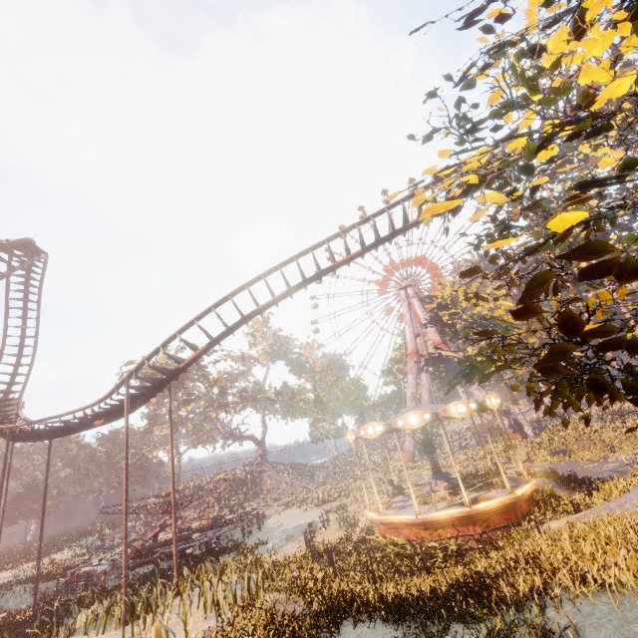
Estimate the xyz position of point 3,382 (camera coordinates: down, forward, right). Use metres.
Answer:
(5.29, 26.66, -26.36)

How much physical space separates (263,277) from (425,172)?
1273 centimetres

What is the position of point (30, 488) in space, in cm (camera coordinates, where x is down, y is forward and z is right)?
(2794, 5244, -4744)

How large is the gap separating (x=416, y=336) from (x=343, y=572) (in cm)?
4291

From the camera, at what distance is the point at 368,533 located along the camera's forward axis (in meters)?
17.3

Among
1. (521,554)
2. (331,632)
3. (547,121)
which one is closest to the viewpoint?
(547,121)

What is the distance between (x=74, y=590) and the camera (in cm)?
1870

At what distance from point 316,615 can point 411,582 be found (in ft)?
13.0

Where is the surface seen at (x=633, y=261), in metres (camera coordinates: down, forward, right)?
(-0.30, 1.68, 1.66)

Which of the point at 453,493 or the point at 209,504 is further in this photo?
the point at 209,504

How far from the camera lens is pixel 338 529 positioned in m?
19.3

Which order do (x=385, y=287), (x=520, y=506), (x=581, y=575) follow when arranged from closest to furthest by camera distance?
(x=581, y=575) → (x=520, y=506) → (x=385, y=287)

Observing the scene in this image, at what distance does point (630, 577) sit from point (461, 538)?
7.25 metres

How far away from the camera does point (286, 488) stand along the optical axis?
163 ft

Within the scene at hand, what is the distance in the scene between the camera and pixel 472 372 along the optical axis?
13.1ft

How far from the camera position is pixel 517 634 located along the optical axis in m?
5.14

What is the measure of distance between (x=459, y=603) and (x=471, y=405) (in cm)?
813

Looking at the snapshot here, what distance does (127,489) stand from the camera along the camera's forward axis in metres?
13.4

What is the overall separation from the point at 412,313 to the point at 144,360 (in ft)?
163

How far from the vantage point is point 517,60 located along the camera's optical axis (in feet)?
7.11

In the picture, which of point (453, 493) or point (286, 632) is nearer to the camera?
point (286, 632)

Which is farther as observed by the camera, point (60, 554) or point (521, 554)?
point (60, 554)

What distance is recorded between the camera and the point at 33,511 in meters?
48.8
